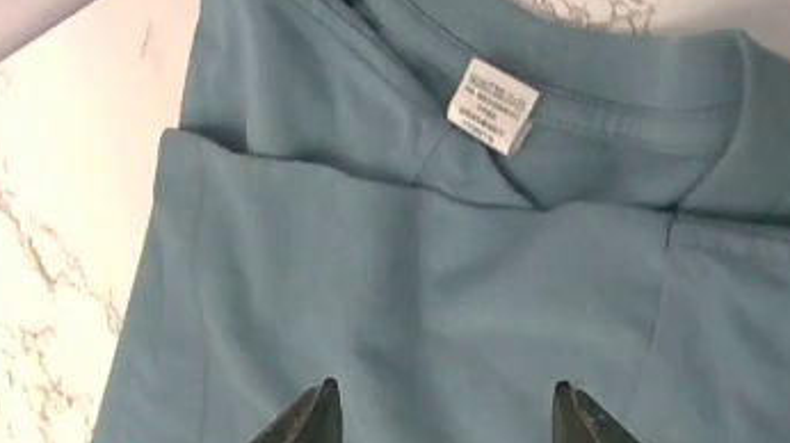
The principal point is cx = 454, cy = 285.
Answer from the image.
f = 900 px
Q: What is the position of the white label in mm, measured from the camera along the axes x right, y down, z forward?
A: [11, -54, 267]
